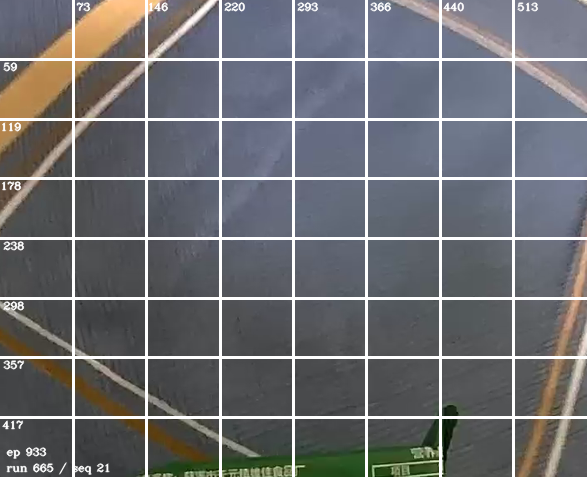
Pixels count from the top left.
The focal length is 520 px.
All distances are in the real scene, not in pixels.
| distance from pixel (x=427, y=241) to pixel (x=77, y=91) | 0.139 m |
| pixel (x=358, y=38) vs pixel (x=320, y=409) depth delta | 0.083 m |
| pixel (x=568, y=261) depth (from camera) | 0.179 m |
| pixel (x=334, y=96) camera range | 0.196 m |
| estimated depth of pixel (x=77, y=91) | 0.179 m |
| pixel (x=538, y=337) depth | 0.161 m |
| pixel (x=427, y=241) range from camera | 0.169 m |
